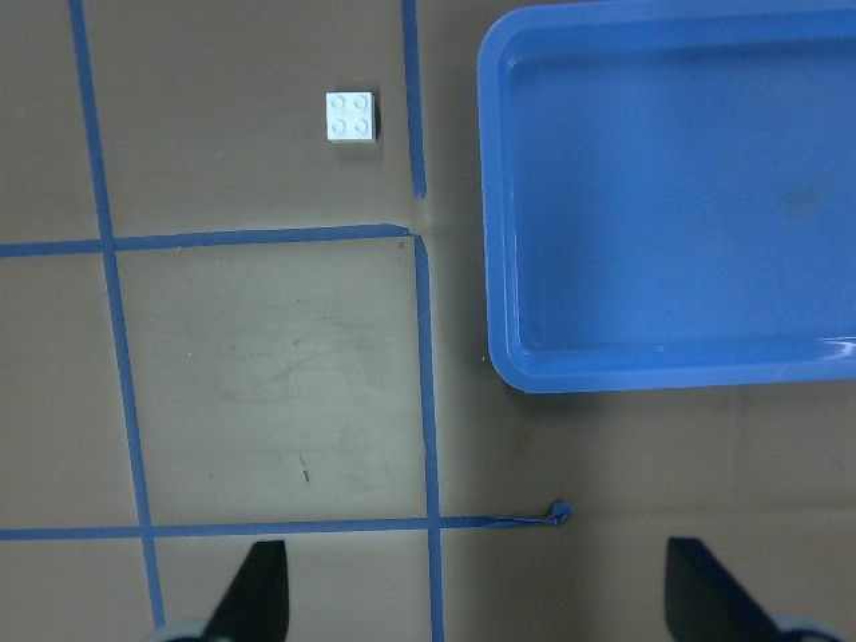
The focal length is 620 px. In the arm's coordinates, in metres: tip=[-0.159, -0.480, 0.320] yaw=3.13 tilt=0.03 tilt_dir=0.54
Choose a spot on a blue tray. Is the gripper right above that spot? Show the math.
Blue tray: pixel (670, 141)
Where the gripper would land: (460, 344)
Error right in the picture ≈ 0.155 m
Error up in the picture ≈ 0.149 m
Picture right, in the arm's axes = (cos(yaw), sin(yaw)) = (cos(3.13), sin(3.13)) = (-1.000, 0.012)
Picture up, in the arm's axes = (-sin(yaw), cos(yaw)) = (-0.012, -1.000)
Move = error right × picture right + error up × picture up = 0.155 × (-1.000, 0.012) + 0.149 × (-0.012, -1.000) = (-0.157, -0.147) m
New position = tip + move = (-0.159, -0.480) + (-0.157, -0.147) = (-0.316, -0.627) m
Distance to move = √((-0.157)² + (-0.147)²) = 0.215 m
Lined up (within 0.02 m)? 0.215 ≥ 0.02, so no
